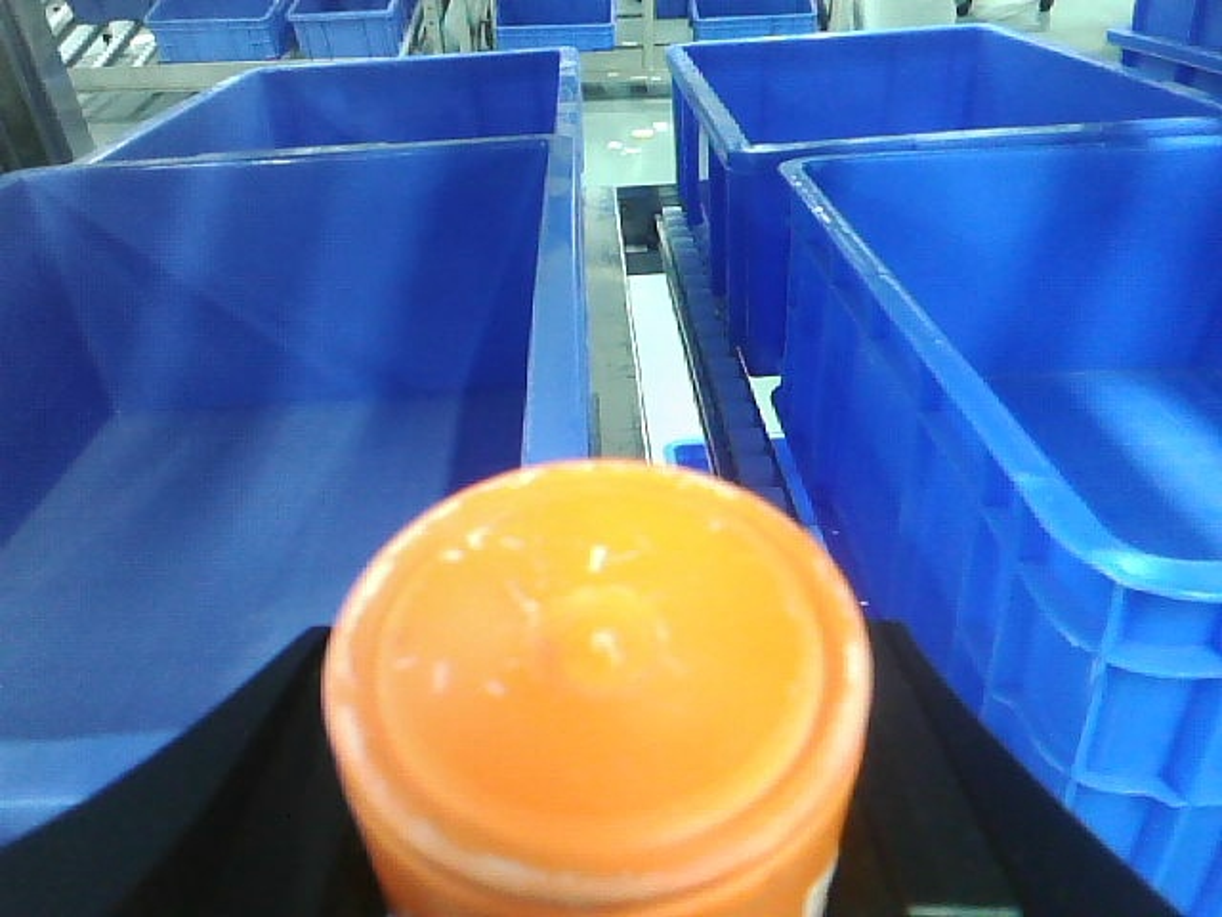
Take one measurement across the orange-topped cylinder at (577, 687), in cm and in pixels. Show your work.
True size ≈ 4.7 cm
Endpoints: (325, 687), (871, 687)
Size in the image = 871 - 325 = 546 px
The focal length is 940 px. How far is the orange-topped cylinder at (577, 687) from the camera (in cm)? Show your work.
Distance from the camera = focal length · true size / size in the image = 940 · 4.7 / 546 = 8.1 cm
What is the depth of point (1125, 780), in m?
0.259
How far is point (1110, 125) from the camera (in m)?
0.583
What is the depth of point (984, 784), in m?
0.075
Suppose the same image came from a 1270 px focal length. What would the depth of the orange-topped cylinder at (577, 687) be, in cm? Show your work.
Distance from the camera = focal length · true size / size in the image = 1270 · 4.7 / 546 = 10.9 cm
